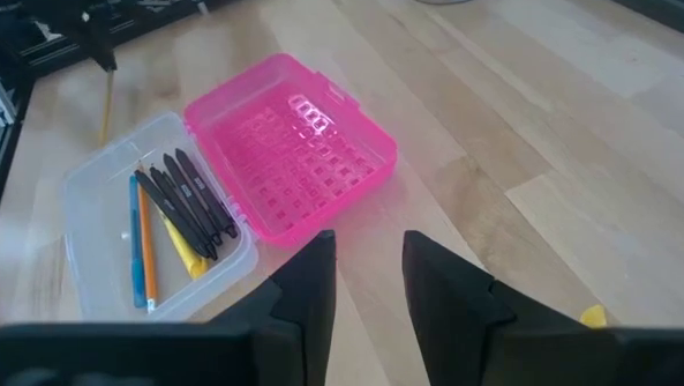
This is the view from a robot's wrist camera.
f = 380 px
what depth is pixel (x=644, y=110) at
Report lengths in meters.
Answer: about 0.309 m
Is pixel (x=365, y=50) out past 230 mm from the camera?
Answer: yes
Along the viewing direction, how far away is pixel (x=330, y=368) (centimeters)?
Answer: about 24.3 cm
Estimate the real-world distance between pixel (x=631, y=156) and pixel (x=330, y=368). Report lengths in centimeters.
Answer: about 27.4 cm
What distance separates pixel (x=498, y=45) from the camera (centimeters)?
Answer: about 39.7 cm
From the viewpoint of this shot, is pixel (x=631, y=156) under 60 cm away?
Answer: yes
